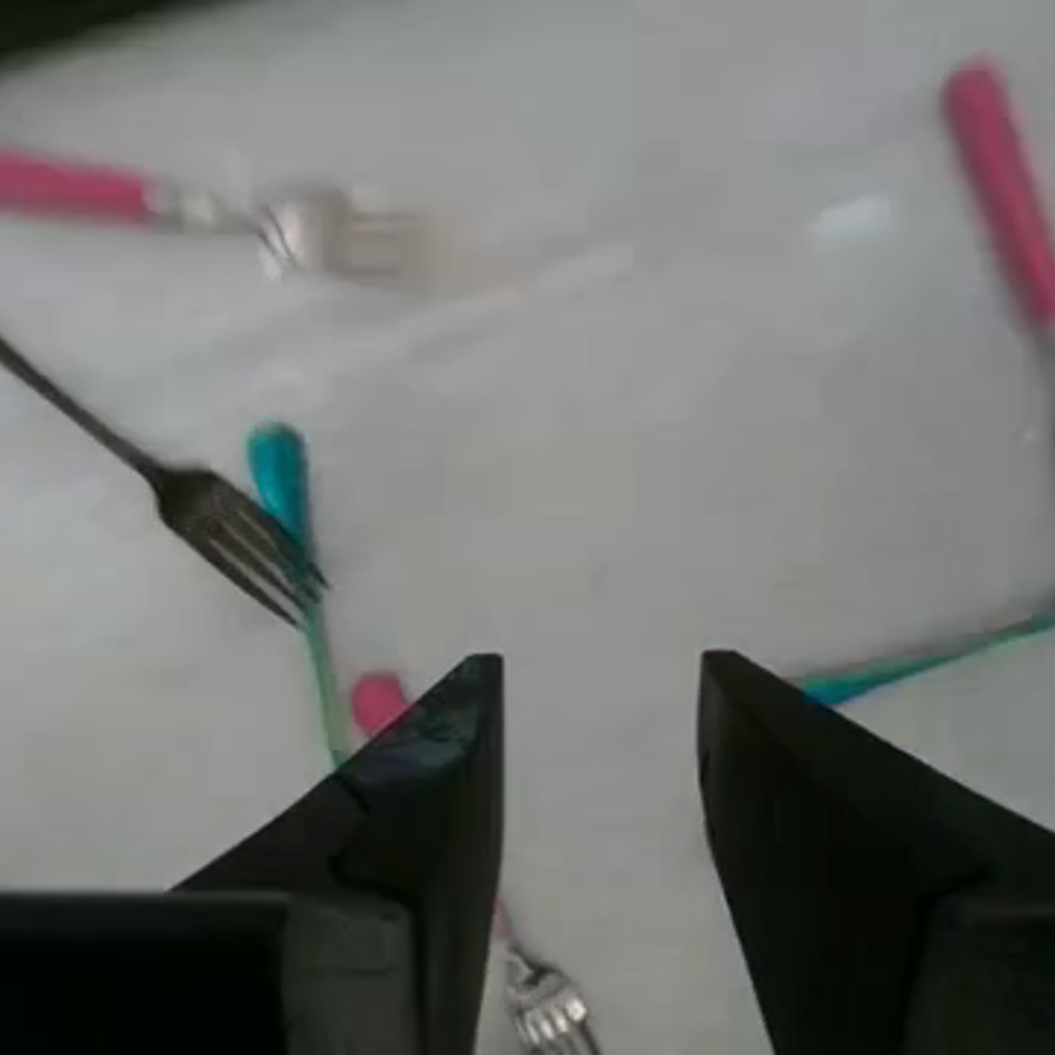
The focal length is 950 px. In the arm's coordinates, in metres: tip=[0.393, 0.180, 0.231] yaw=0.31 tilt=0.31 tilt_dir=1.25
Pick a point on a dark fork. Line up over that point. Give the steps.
Dark fork: pixel (215, 517)
Where the gripper would land: (412, 526)
Offset right in the image ≈ -0.068 m
Offset up in the image ≈ 0.005 m
Image right, in the arm's axes = (cos(yaw), sin(yaw)) = (cos(0.31), sin(0.31)) = (0.952, 0.305)
Image up, in the arm's axes = (-sin(yaw), cos(yaw)) = (-0.305, 0.952)
Move = offset right × image right + offset up × image up = -0.068 × (0.952, 0.305) + 0.005 × (-0.305, 0.952) = (-0.066, -0.016) m
New position = tip + move = (0.393, 0.180) + (-0.066, -0.016) = (0.327, 0.164) m
Distance to move = √((-0.066)² + (-0.016)²) = 0.068 m
Lined up before moving (within 0.02 m)? 0.068 ≥ 0.02, so no
